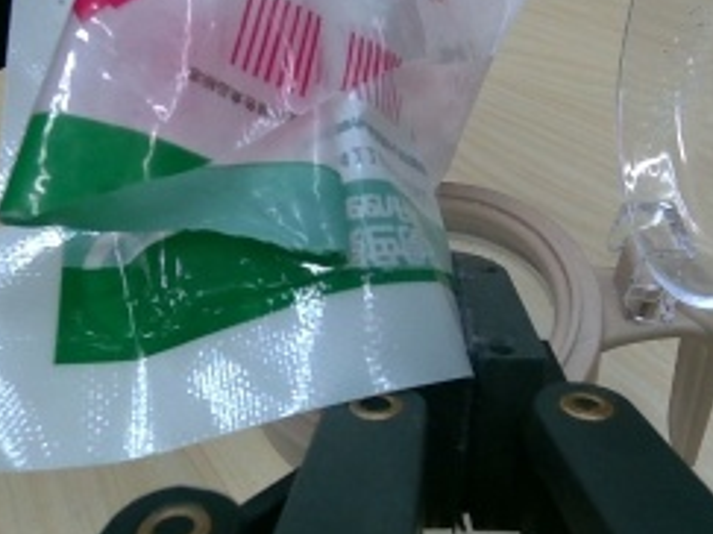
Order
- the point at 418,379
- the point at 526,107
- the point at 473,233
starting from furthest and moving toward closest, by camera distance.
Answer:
the point at 526,107, the point at 473,233, the point at 418,379

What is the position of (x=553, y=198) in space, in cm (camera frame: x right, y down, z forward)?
(9.0, -3.2, 28.8)

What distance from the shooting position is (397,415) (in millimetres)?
74

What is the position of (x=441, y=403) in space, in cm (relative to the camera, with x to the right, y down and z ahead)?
(1.1, 1.8, 8.2)

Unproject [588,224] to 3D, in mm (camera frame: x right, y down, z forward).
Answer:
(101, -19, 273)

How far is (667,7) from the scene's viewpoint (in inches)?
4.82

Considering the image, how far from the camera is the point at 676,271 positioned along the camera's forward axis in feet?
0.364

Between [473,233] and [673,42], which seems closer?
[673,42]

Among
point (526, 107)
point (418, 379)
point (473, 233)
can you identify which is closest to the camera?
point (418, 379)

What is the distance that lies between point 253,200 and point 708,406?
0.418 ft

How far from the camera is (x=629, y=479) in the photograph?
61mm

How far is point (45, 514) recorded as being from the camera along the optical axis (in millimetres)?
219

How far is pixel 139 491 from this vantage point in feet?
0.720

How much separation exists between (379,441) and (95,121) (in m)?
0.058

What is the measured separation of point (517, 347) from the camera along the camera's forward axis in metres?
0.084

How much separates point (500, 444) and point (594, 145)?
0.264 m

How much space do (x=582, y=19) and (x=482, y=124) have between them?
0.431 ft

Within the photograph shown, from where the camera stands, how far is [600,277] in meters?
0.137

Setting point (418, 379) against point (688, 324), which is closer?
point (418, 379)

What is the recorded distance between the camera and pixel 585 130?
1.049 feet

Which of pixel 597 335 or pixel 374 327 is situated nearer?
pixel 374 327

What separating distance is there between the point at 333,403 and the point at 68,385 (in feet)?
0.142

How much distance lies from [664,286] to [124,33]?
0.313ft
